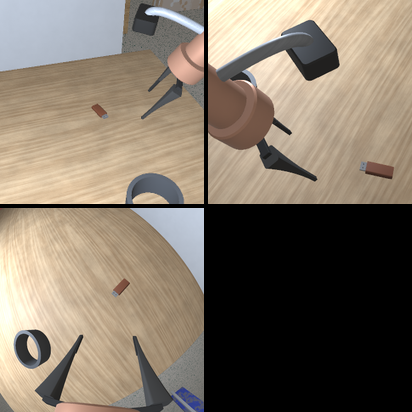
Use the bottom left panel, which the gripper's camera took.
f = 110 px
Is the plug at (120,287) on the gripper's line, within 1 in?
no
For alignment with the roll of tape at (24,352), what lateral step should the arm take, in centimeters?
The lateral shift required before the jaws line up with the roll of tape at (24,352) is 22.6 cm left.
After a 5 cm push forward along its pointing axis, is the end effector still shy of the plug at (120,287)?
yes
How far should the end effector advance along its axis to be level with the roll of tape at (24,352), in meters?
The axial distance from the jaws to the roll of tape at (24,352) is 0.006 m.
